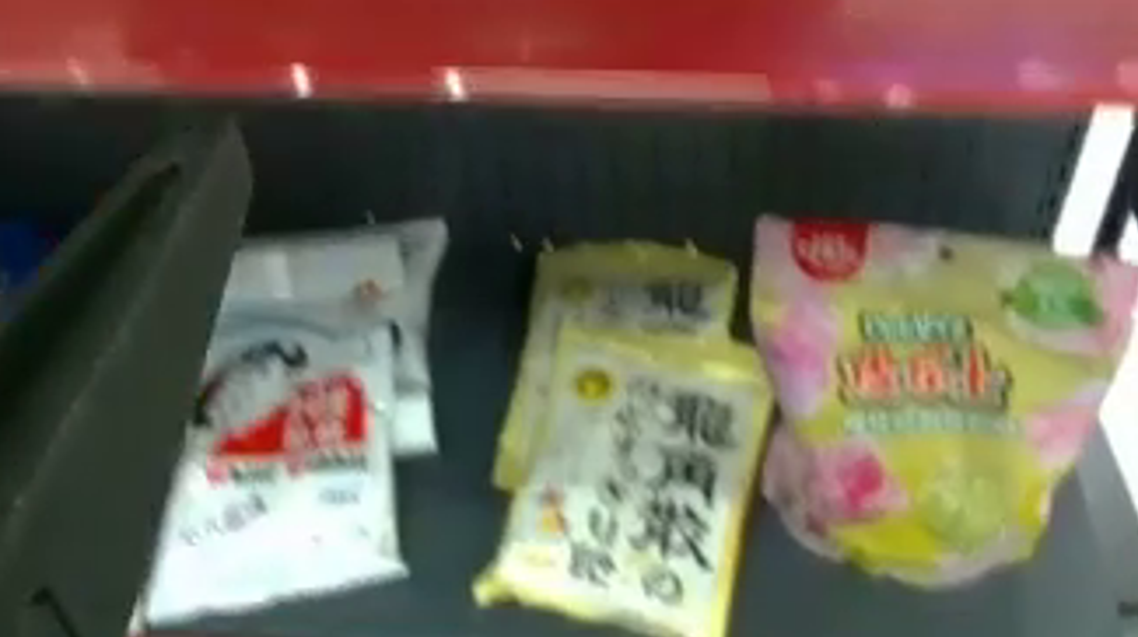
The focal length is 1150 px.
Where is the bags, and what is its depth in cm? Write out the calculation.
Position in the image: (639, 442)
Edge pixels: (534, 455), (745, 506)
Span in the image = sqrt((745 - 534)**2 + (506 - 455)**2) = 217 px
Physical span ~ 12.2 cm
Depth = focal length * physical span / span in the image = 1150 * 12.2 / 217 = 64.7 cm
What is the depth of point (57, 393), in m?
0.086
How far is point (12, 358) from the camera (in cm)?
8.8
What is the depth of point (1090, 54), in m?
0.303
